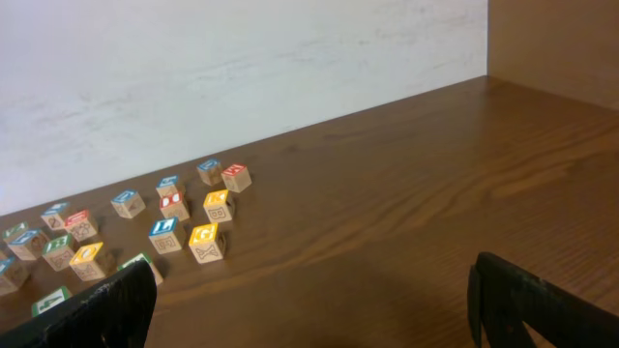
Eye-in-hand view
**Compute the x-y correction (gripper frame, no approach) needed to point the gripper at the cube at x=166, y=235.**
167 mm left; 150 mm down

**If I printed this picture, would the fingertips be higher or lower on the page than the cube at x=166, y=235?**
Lower

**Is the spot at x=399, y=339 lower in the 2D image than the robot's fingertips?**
Yes

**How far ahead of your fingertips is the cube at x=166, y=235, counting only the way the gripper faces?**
Approximately 232 mm

